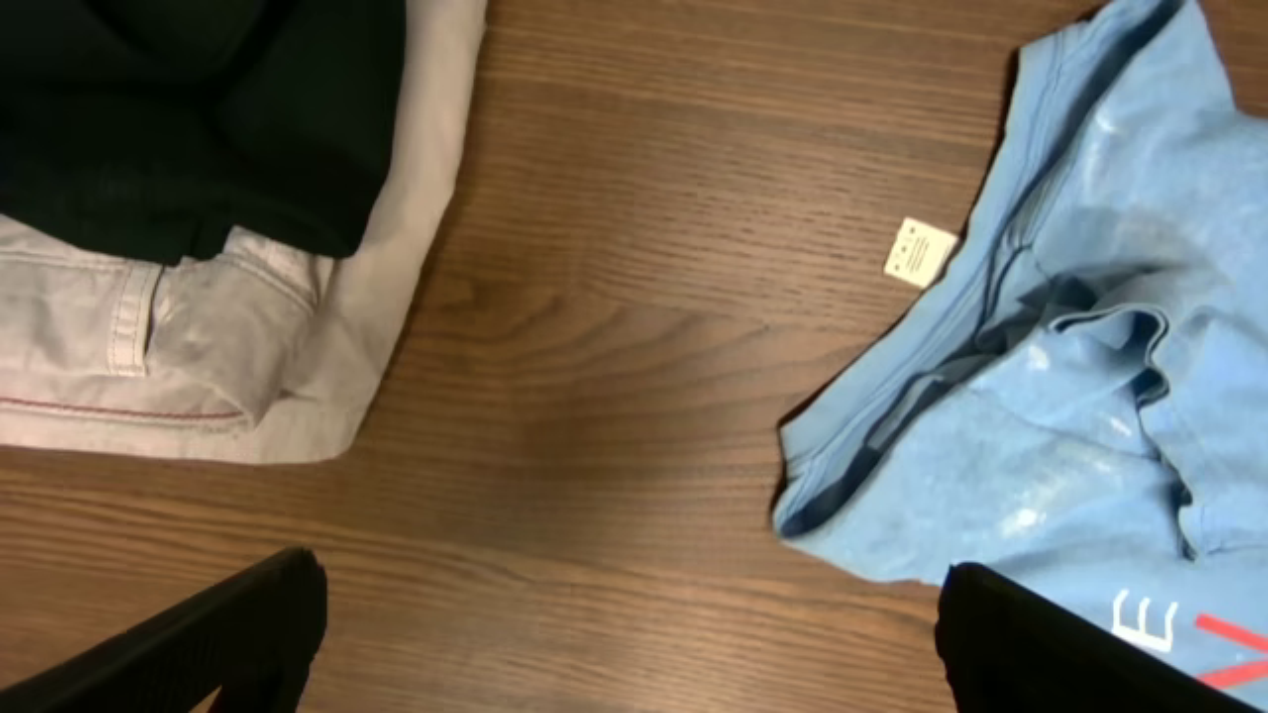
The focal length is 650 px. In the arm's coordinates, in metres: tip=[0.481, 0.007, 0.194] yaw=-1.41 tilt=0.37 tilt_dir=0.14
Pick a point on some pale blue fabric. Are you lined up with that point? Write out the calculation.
Pale blue fabric: pixel (1033, 442)
Where the gripper would land: (631, 393)
Error right in the picture ≈ 0.170 m
Error up in the picture ≈ -0.016 m
Picture right, in the arm's axes = (cos(yaw), sin(yaw)) = (cos(-1.41), sin(-1.41)) = (0.160, -0.987)
Picture up, in the arm's axes = (-sin(yaw), cos(yaw)) = (0.987, 0.160)
Move = error right × picture right + error up × picture up = 0.170 × (0.160, -0.987) + (-0.016) × (0.987, 0.160) = (0.011, -0.170) m
Target = tip + move = (0.481, 0.007) + (0.011, -0.170) = (0.492, -0.163) m
Length of the move = √(0.011² + (-0.170)²) = 0.170 m
Lined up (within 0.02 m)? 0.170 ≥ 0.02, so no
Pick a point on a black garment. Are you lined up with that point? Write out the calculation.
Black garment: pixel (201, 109)
Where the gripper would land: (631, 393)
Error right in the picture ≈ -0.114 m
Error up in the picture ≈ 0.091 m
Picture right, in the arm's axes = (cos(yaw), sin(yaw)) = (cos(-1.41), sin(-1.41)) = (0.160, -0.987)
Picture up, in the arm's axes = (-sin(yaw), cos(yaw)) = (0.987, 0.160)
Move = error right × picture right + error up × picture up = -0.114 × (0.160, -0.987) + 0.091 × (0.987, 0.160) = (0.072, 0.127) m
Target = tip + move = (0.481, 0.007) + (0.072, 0.127) = (0.553, 0.134) m
Length of the move = √(0.072² + 0.127²) = 0.146 m
Lined up (within 0.02 m)? 0.146 ≥ 0.02, so no
